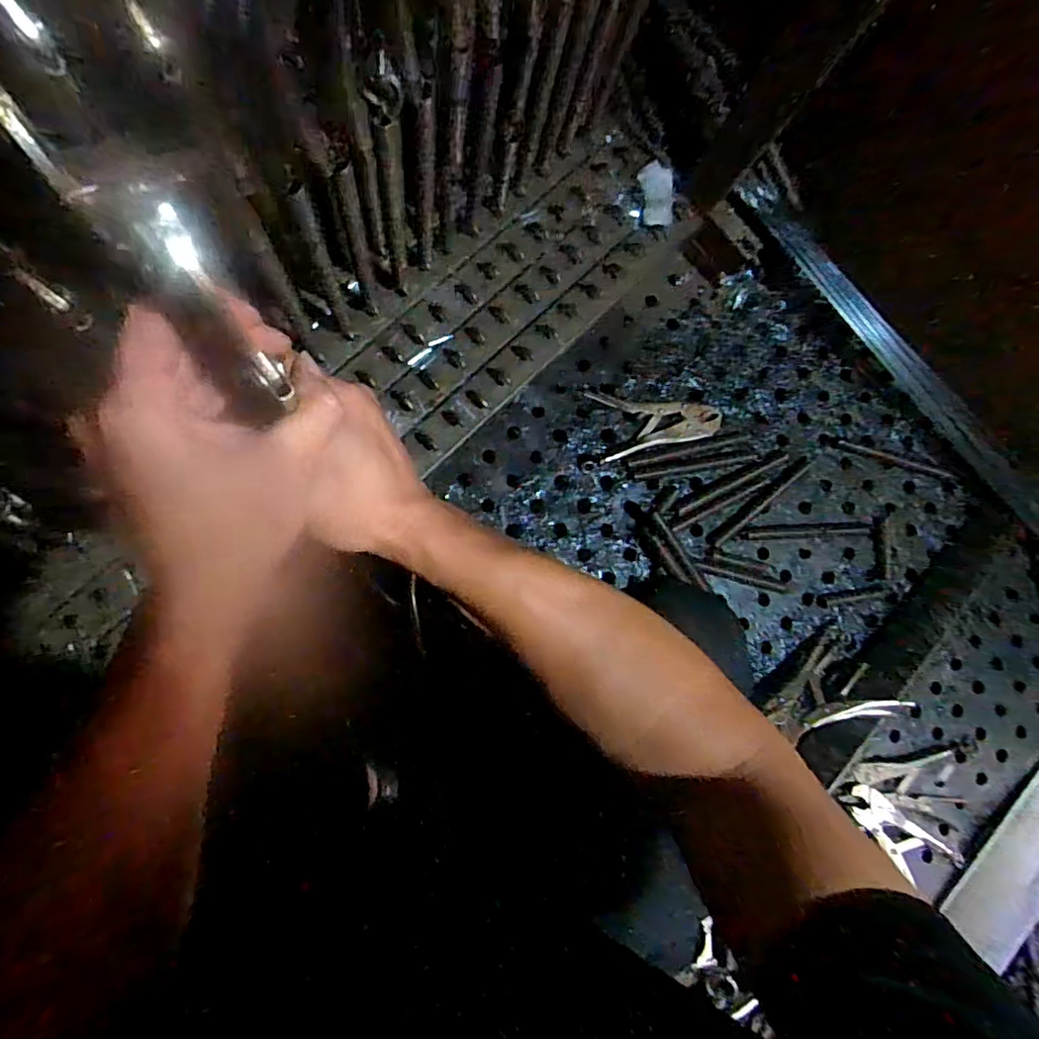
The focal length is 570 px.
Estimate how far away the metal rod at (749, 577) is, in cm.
90.7
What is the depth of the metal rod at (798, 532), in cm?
93.6
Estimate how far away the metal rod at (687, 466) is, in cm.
89.6
